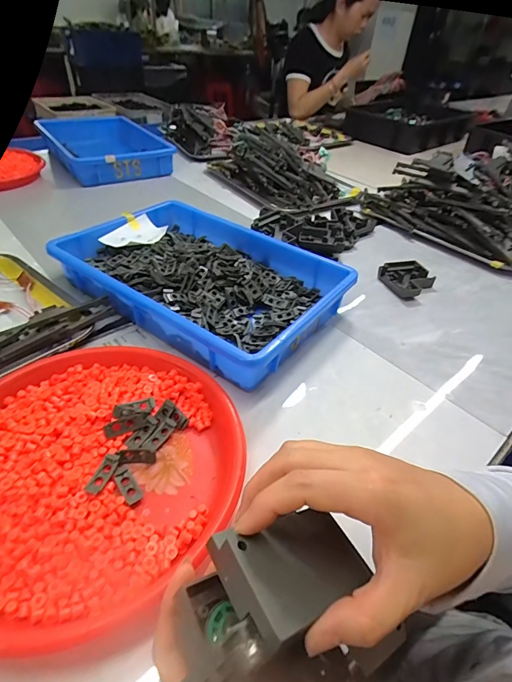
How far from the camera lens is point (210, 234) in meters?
0.63

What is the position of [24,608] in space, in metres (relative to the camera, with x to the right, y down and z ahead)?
(-0.151, 0.175, 0.242)

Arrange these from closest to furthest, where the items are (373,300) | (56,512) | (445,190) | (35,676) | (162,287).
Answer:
(35,676)
(56,512)
(162,287)
(373,300)
(445,190)

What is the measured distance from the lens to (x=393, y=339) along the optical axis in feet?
1.64

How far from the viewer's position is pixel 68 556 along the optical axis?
26.4 centimetres

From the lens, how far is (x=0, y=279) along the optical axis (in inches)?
20.87

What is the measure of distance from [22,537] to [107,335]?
9.86 inches

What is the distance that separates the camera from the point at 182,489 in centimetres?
31.6

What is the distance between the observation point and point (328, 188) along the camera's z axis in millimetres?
875

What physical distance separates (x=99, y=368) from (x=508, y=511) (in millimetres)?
368

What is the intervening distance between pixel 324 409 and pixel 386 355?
0.424ft

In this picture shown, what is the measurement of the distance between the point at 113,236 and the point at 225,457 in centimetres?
40.8

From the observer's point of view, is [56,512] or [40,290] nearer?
[56,512]

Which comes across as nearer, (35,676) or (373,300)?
(35,676)

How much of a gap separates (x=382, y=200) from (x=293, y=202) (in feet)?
0.65

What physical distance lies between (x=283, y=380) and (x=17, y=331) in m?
0.30

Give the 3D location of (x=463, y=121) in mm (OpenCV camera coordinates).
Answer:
(775, -824, 1391)

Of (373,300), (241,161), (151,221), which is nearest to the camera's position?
(373,300)

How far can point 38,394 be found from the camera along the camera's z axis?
0.36 metres

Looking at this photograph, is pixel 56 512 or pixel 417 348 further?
pixel 417 348

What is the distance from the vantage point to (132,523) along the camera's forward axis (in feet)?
0.94

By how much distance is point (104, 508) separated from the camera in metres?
0.29

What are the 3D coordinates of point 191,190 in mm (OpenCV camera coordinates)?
(-154, -361, 888)
